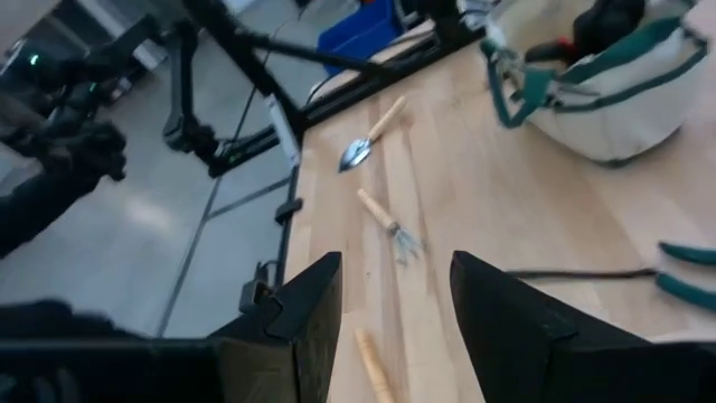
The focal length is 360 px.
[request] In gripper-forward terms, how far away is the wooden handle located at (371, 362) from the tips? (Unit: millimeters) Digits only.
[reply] 201
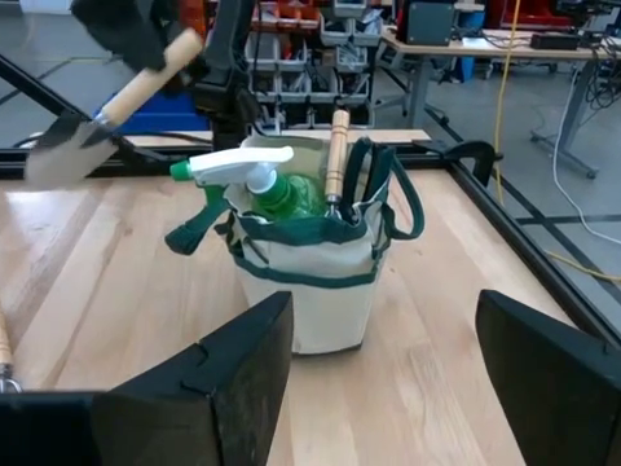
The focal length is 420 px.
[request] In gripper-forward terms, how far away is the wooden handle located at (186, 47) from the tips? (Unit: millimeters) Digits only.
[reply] 274
